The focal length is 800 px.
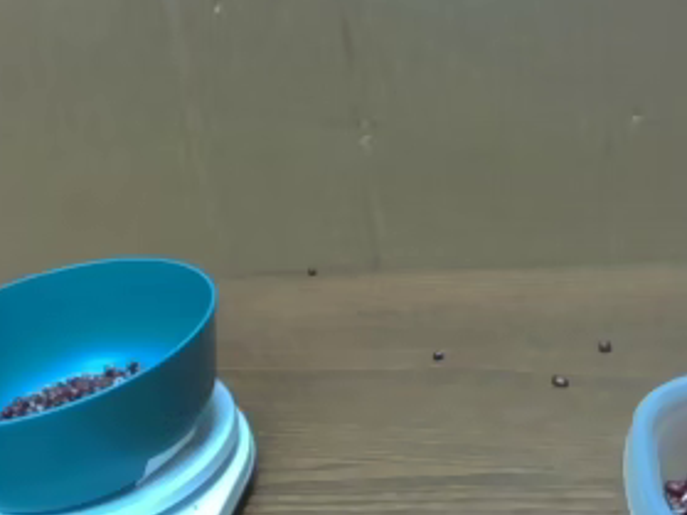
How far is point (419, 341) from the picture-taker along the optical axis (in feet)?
1.772

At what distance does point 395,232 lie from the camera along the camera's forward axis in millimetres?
638

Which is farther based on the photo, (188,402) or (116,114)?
(116,114)

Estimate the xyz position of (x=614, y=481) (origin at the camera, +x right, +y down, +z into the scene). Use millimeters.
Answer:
(130, 108, 384)

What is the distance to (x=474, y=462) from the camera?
0.412 metres

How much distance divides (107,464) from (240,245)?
0.355m

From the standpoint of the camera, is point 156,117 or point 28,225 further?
point 28,225

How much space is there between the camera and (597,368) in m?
0.478

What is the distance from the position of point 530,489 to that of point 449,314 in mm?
197

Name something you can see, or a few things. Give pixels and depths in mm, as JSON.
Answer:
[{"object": "brown cardboard wall", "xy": [343, 57], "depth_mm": 594}, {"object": "bowl", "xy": [43, 380], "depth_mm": 455}]

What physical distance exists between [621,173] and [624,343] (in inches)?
5.38

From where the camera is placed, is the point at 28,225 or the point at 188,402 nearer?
the point at 188,402

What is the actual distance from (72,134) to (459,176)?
1.079 feet

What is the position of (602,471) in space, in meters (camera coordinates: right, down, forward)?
(0.126, 0.105, 0.391)

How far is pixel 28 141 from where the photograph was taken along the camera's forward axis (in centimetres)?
69.5

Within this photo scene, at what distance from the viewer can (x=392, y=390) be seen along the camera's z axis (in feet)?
1.599

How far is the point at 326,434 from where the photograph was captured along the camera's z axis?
1.481 feet

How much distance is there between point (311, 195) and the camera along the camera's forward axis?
64.5 centimetres
